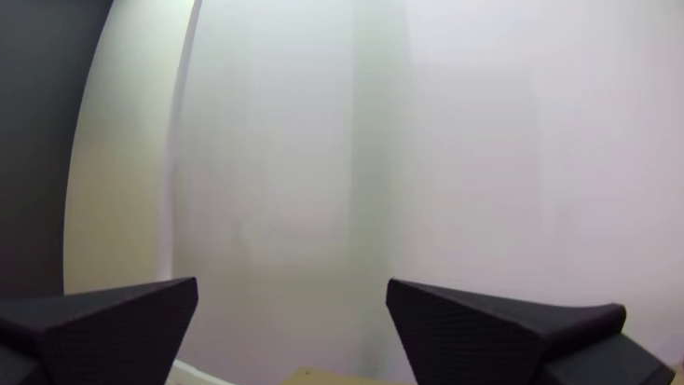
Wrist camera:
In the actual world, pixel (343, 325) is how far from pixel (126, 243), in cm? Looks like 64.2 centimetres.
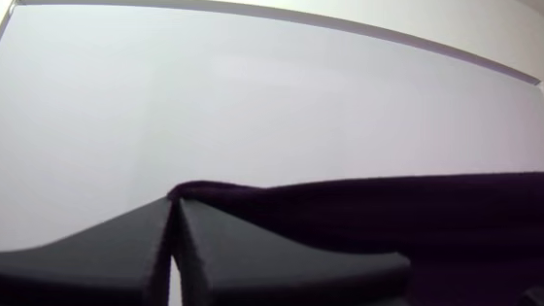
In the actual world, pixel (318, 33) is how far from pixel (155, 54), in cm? Looks like 41.3 centimetres.
